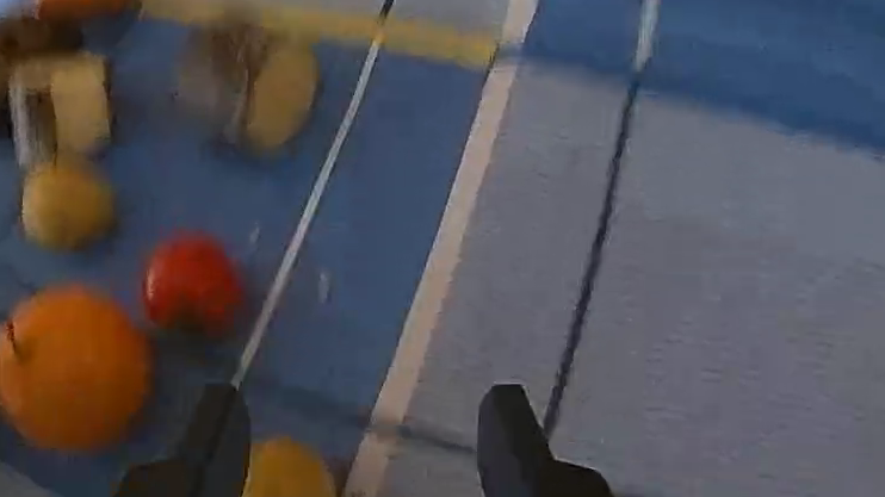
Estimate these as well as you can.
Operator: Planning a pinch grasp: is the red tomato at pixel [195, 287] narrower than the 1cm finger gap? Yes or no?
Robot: No
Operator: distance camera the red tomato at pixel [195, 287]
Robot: The camera is 17.8cm from the red tomato at pixel [195, 287].
